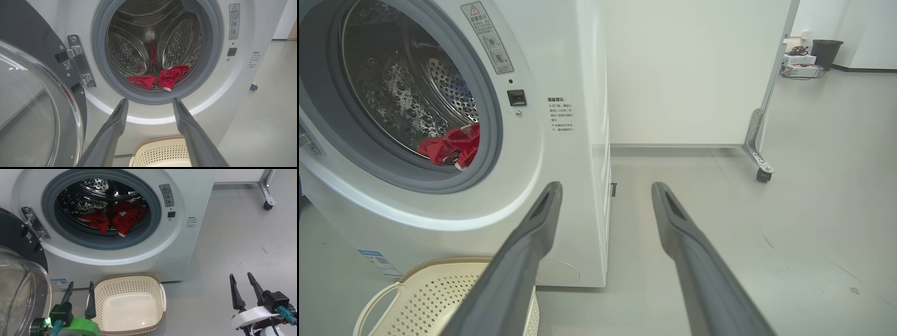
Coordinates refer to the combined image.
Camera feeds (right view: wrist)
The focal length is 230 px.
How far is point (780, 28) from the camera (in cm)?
65.6
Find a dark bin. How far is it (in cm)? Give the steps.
Location: (827, 54)
Endpoints: (812, 46), (835, 56)
Apparent size = √((835 − 812)² + (56 − 46)²) = 25 px
Actual size ≈ 23.8 cm
Distance from the camera = focal length × actual size / apparent size = 230 × 23.8 / 25 = 219.0 cm
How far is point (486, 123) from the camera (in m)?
0.30
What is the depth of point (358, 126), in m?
0.37
